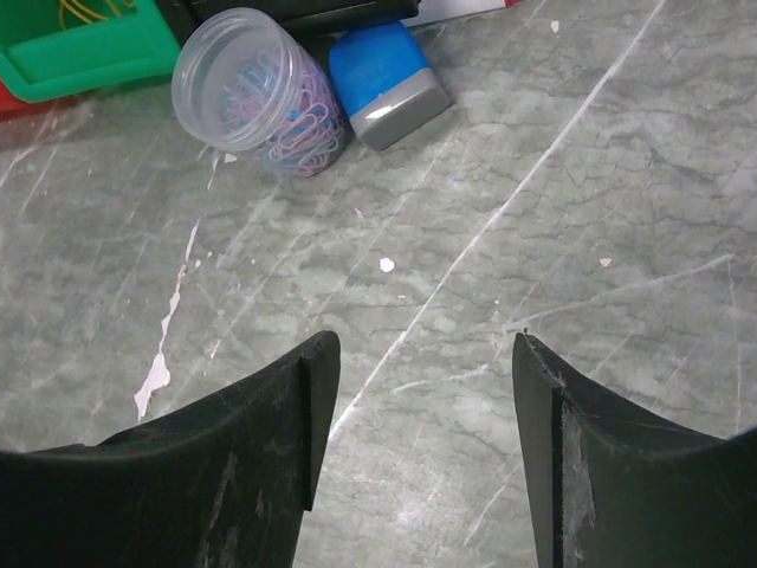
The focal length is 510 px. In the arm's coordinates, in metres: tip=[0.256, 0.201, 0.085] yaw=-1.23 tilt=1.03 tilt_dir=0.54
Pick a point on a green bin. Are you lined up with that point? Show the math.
Green bin: at (53, 62)
Spot straight below the gripper: (488, 347)
Error right in the image: about -0.223 m
Error up in the image: about 0.150 m
Image right, in the arm's axes = (cos(yaw), sin(yaw)) = (cos(-1.23), sin(-1.23)) = (0.334, -0.942)
Image up, in the arm's axes = (-sin(yaw), cos(yaw)) = (0.942, 0.334)
Move = error right * image right + error up * image up = -0.223 * (0.334, -0.942) + 0.150 * (0.942, 0.334) = (0.067, 0.260) m
Goal = tip + move = (0.256, 0.201) + (0.067, 0.260) = (0.323, 0.461) m
Length of the move = sqrt(0.067^2 + 0.260^2) = 0.268 m
Lined up (within 0.02 m)? 0.268 >= 0.02, so no
